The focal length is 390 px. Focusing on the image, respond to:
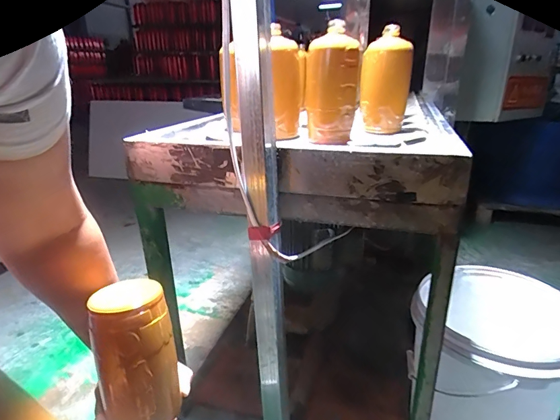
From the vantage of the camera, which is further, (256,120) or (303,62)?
(303,62)

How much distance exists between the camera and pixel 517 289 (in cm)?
84.3

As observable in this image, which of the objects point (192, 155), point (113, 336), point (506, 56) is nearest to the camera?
point (113, 336)

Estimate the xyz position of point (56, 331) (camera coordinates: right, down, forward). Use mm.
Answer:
(-724, 394, 1253)

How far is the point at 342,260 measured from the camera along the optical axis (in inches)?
35.46

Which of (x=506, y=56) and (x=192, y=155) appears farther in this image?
(x=506, y=56)

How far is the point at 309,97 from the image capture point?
2.084 ft

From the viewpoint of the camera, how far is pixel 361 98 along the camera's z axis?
2.446ft

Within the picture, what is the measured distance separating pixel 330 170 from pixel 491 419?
1.772ft

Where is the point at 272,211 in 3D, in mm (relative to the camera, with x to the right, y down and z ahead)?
(-11, 2, 578)

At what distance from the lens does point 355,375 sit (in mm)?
1049

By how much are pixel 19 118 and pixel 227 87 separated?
0.293m

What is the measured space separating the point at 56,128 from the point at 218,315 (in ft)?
3.764

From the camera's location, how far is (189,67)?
2650mm

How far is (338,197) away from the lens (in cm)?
58.9

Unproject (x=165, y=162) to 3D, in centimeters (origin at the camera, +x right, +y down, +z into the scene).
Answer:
(-19.2, -8.0, 64.6)

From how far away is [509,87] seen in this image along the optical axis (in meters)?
1.377

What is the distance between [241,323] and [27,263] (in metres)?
0.952

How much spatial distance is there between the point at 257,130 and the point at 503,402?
2.010ft

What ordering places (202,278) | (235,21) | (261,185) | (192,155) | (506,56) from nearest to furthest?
(235,21)
(261,185)
(192,155)
(506,56)
(202,278)

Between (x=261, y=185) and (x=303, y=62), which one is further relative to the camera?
(x=303, y=62)

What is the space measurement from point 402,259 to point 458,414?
748 mm

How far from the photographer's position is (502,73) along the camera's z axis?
1.242 metres
